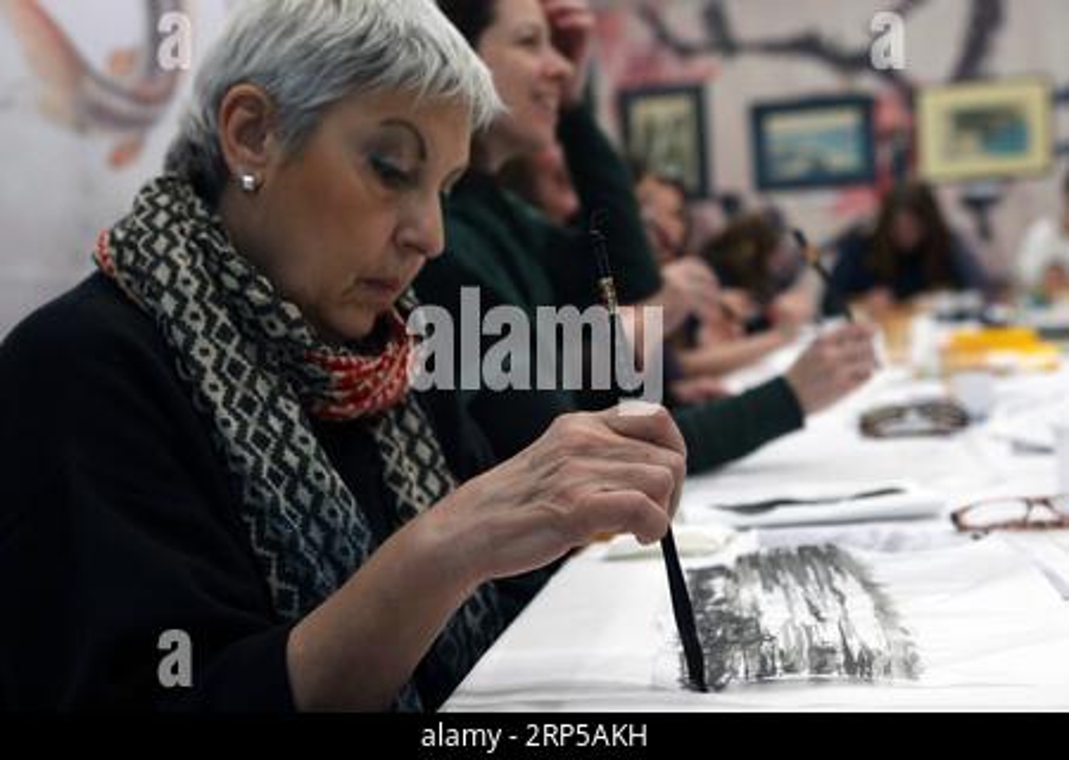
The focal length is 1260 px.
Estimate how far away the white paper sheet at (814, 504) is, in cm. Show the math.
Edges: (683, 513), (943, 498)
Actual span ≈ 24.4 cm
Apparent span = √((943 − 683)² + (513 − 498)²) = 260 px
Depth = focal length × actual span / apparent span = 1260 × 24.4 / 260 = 118.2 cm
